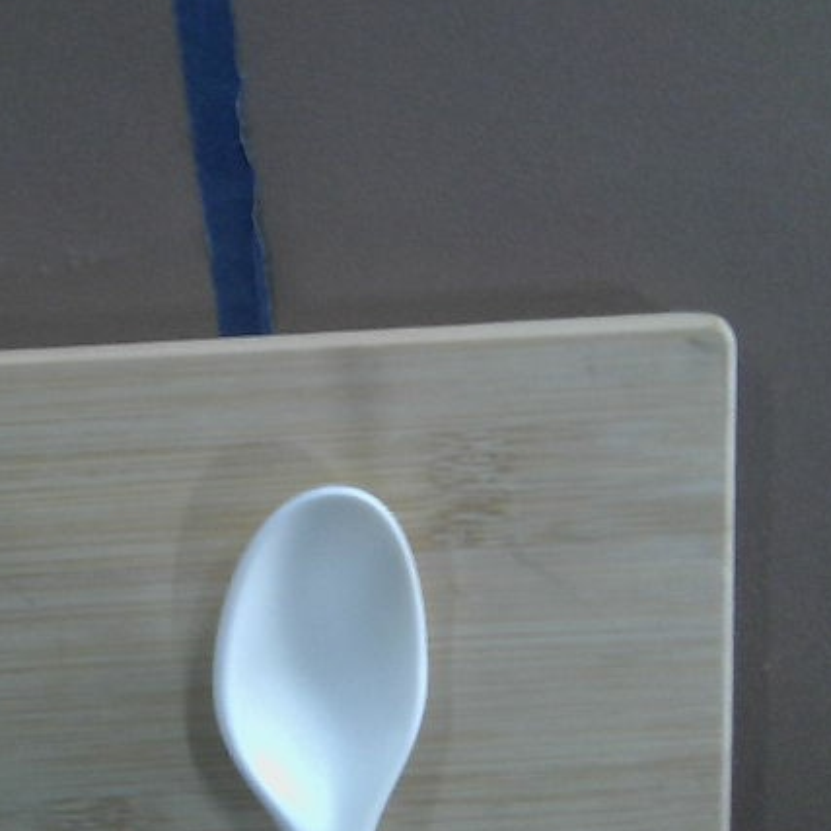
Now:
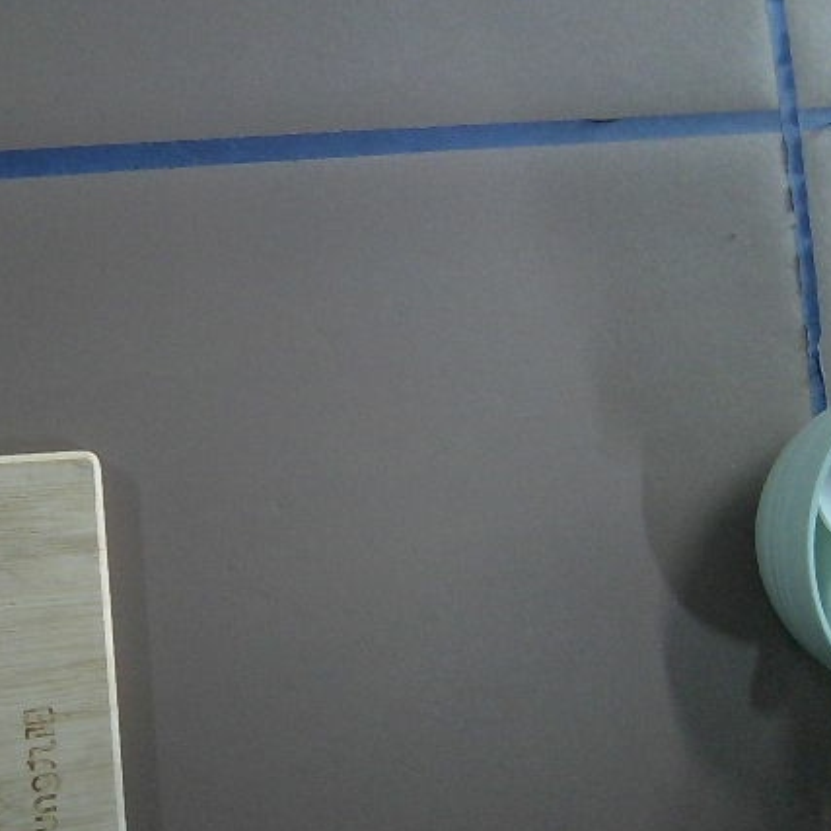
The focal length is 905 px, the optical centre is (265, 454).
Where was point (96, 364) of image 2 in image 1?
[706, 128]
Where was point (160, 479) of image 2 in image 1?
[822, 379]
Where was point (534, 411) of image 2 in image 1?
out of view
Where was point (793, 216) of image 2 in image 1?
out of view
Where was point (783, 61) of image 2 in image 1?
out of view
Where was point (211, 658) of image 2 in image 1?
out of view
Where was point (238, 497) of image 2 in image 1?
out of view
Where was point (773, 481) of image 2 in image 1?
out of view
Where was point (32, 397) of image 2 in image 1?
[569, 201]
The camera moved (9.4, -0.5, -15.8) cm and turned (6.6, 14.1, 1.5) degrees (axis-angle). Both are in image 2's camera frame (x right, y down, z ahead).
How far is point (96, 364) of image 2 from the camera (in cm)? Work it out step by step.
Same point in image 1: (706, 128)
Lens distortion: small
Corrected for the turn = (706, 128) rotated by (-6.6, -14.1, -1.5) degrees = (440, 255)
Parallax in x = 440 - 96 = 344 px
Pixels from centre = 440 - 265 = 175 px
Depth = (focal length × move right - pixels from centre × move ahead) / parallax = (905 × 9.4 - 175 × (-15.8)) / 344 = (8507 - (-2765)) / 344 = 11272 / 344 = 32.8 cm
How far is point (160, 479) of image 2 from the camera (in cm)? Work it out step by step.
Same point in image 1: (822, 379)
Lens distortion: small
Corrected for the turn = (822, 379) rotated by (-6.6, -14.1, -1.5) degrees = (549, 476)
Parallax in x = 549 - 160 = 389 px
Pixels from centre = 549 - 265 = 284 px
Depth = (focal length × move right - pixels from centre × move ahead) / parallax = (905 × 9.4 - 284 × (-15.8)) / 389 = (8507 - (-4487.2)) / 389 = 12994.2 / 389 = 33.4 cm
